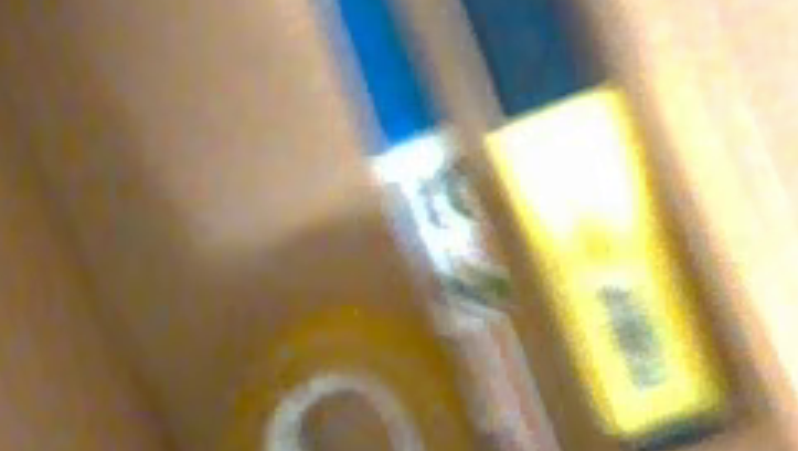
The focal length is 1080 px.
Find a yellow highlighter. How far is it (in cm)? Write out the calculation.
Position in the image: (564, 147)
Opposite edges: (520, 226), (647, 179)
Apparent size = sqrt((647 - 520)^2 + (226 - 179)^2) = 135 px
Real size ≈ 2.9 cm
Depth = focal length * real size / apparent size = 1080 * 2.9 / 135 = 23.2 cm
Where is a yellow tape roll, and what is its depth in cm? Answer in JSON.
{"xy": [359, 369], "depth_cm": 23.4}
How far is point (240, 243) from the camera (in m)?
0.240
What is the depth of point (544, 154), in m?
0.224
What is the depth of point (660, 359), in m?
0.232
